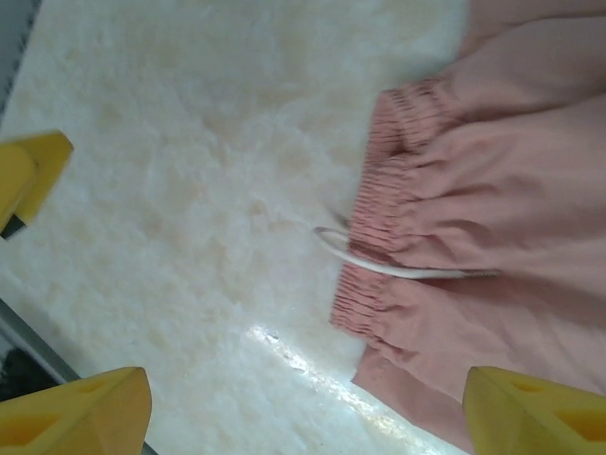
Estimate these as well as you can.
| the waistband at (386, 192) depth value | 24.6 centimeters |
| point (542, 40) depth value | 23.3 centimeters |
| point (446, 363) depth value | 23.5 centimeters |
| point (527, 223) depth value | 22.5 centimeters |
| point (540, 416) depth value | 6.6 centimeters |
